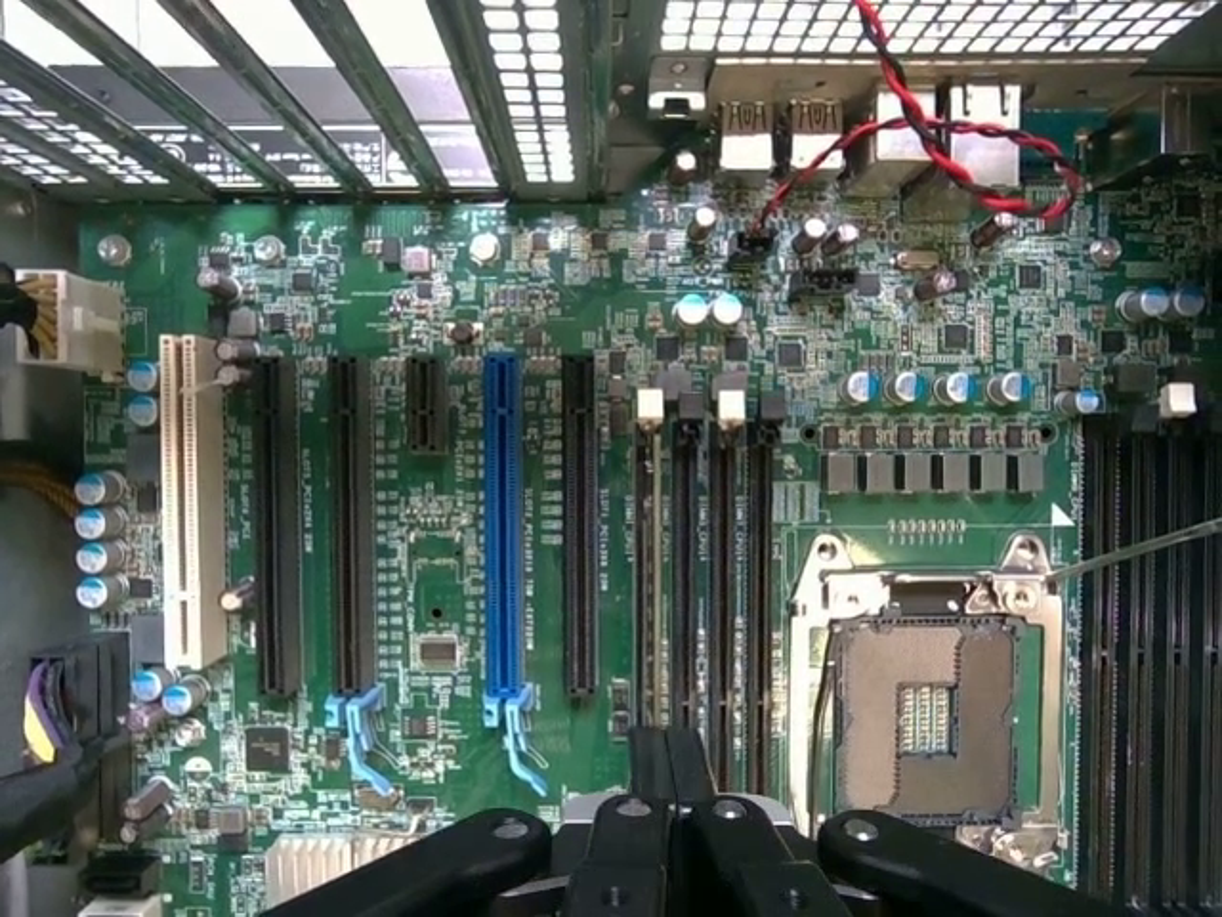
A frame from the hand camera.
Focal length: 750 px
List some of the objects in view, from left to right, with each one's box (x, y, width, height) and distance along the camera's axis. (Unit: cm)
- cylindrical capacitor: [74, 470, 54, 36]; 19.6 cm
- cylindrical capacitor: [74, 506, 54, 35]; 19.7 cm
- cylindrical capacitor: [76, 541, 54, 34]; 19.6 cm
- cylindrical capacitor: [76, 575, 54, 36]; 19.6 cm
- white PCI slot: [158, 336, 69, 333]; 19.0 cm
- cylindrical capacitor: [160, 674, 50, 42]; 19.8 cm
- cylindrical capacitor: [197, 267, 44, 35]; 19.3 cm
- black RAM slot: [252, 357, 52, 340]; 20.0 cm
- black PCIe slot: [328, 357, 48, 336]; 20.3 cm
- black RAM slot: [561, 355, 39, 344]; 20.2 cm
- cylindrical capacitor: [687, 204, 31, 39]; 19.4 cm
- cylindrical capacitor: [790, 218, 39, 38]; 19.4 cm
- cylindrical capacitor: [819, 224, 40, 34]; 19.5 cm
- cylindrical capacitor: [884, 371, 38, 36]; 20.0 cm
- cylindrical capacitor: [913, 269, 44, 33]; 19.7 cm
- cylindrical capacitor: [934, 371, 38, 36]; 19.9 cm
- cylindrical capacitor: [970, 212, 48, 38]; 19.7 cm
- cylindrical capacitor: [985, 371, 42, 36]; 20.0 cm
- cylindrical capacitor: [1054, 390, 50, 26]; 20.0 cm
- cylindrical capacitor: [1115, 287, 55, 36]; 19.9 cm

